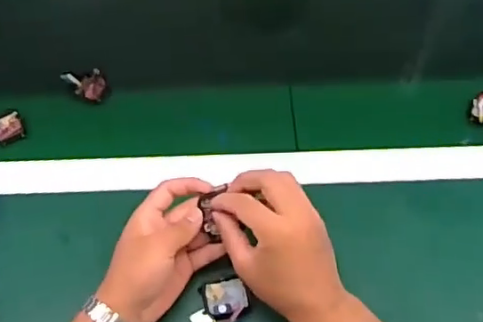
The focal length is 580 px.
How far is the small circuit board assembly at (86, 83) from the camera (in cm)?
67.8
